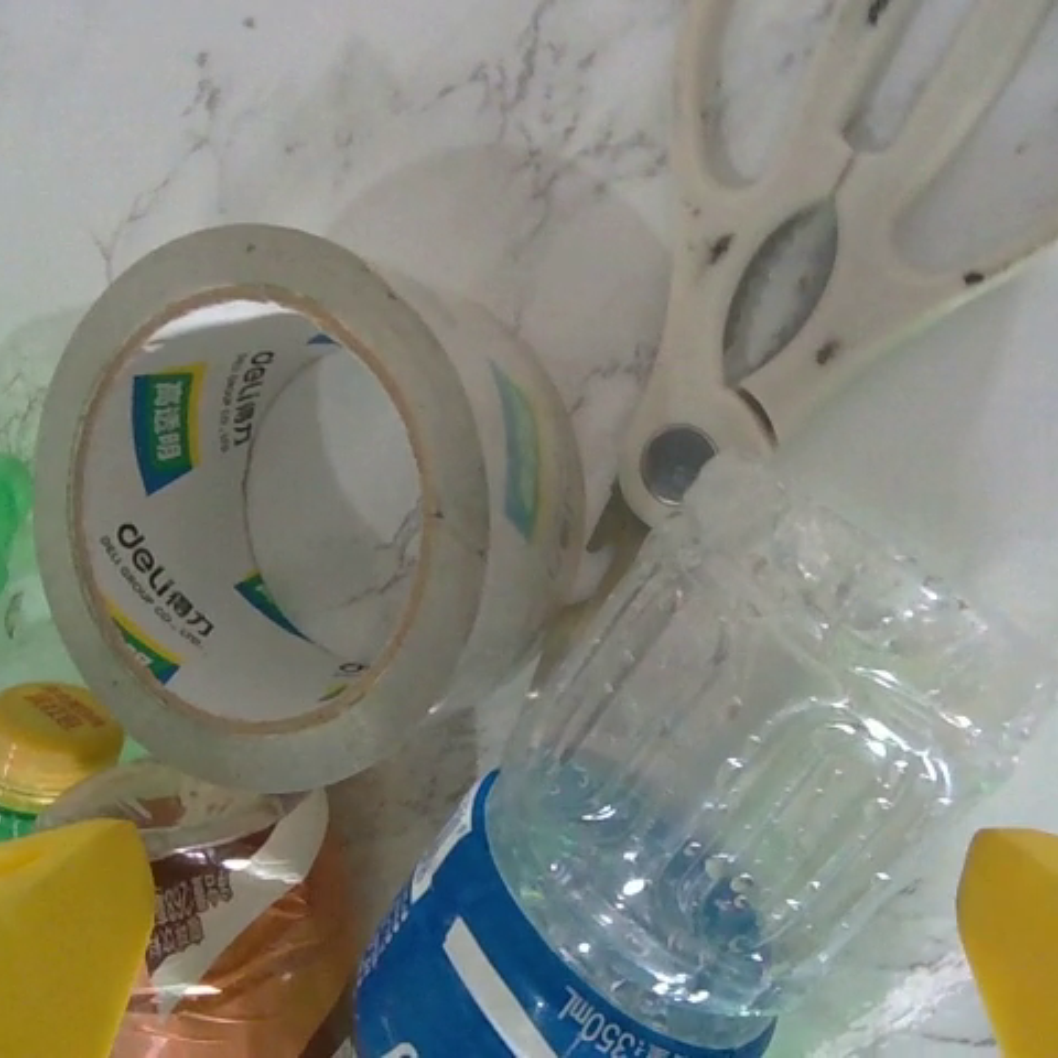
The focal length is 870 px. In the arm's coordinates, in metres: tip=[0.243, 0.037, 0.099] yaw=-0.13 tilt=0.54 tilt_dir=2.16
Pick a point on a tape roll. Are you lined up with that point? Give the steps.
Tape roll: at (289, 514)
Where the gripper would land: (632, 792)
Offset right in the picture: about -0.103 m
Offset up in the picture: about 0.037 m
Picture right, in the arm's axes = (cos(yaw), sin(yaw)) = (cos(-0.13), sin(-0.13)) = (0.992, -0.130)
Picture up, in the arm's axes = (-sin(yaw), cos(yaw)) = (0.130, 0.992)
Move = offset right * picture right + offset up * picture up = -0.103 * (0.992, -0.130) + 0.037 * (0.130, 0.992) = (-0.097, 0.050) m
Goal = tip + move = (0.243, 0.037) + (-0.097, 0.050) = (0.146, 0.087) m
Distance to move = sqrt((-0.097)^2 + 0.050^2) = 0.109 m
Lined up (within 0.02 m)? 0.109 >= 0.02, so no
